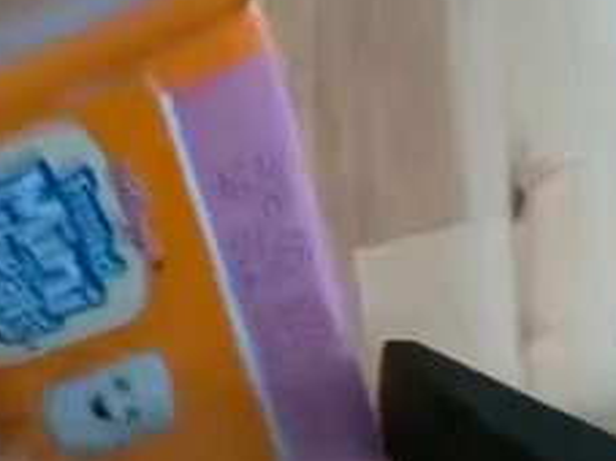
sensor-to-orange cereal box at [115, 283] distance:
0.085 m
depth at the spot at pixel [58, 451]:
0.093 m
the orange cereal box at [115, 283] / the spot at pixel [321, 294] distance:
0.023 m
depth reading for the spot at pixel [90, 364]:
0.090 m
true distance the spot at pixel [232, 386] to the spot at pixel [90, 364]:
0.016 m
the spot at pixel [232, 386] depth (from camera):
0.096 m
